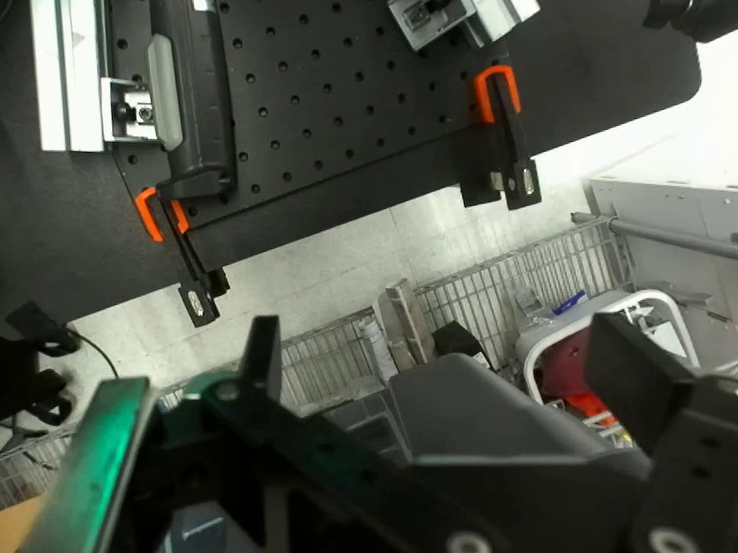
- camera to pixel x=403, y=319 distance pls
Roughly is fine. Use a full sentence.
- In this image, the depth of pixel x=403, y=319 is roughly 111cm.
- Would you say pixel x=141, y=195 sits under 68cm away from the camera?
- Yes
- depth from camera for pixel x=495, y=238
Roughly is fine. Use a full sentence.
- Pixel x=495, y=238 sits 123cm from the camera.
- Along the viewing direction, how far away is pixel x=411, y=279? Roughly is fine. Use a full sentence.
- The z-distance from the camera to pixel x=411, y=279 is 122cm.
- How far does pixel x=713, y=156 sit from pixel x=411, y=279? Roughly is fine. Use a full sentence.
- A string stretched from pixel x=411, y=279 to pixel x=713, y=156 would measure 62cm.
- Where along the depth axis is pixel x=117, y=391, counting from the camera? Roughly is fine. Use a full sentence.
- Measured from the camera, pixel x=117, y=391 is 11cm away.
